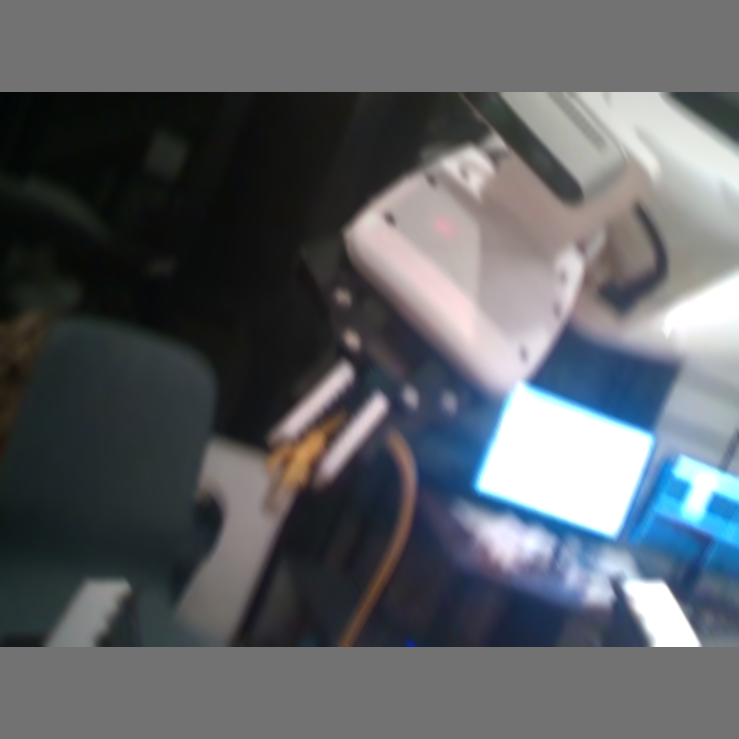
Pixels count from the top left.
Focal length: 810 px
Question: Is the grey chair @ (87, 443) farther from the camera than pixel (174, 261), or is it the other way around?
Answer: Pixel (174, 261)

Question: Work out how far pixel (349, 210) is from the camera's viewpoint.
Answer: 10 feet

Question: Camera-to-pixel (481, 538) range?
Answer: 7 feet

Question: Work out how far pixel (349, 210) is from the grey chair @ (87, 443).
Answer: 6 feet

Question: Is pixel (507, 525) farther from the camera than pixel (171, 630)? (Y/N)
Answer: Y

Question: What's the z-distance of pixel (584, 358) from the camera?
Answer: 11 feet

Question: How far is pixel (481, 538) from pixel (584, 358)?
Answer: 5 feet

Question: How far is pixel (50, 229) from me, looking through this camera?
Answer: 10 feet

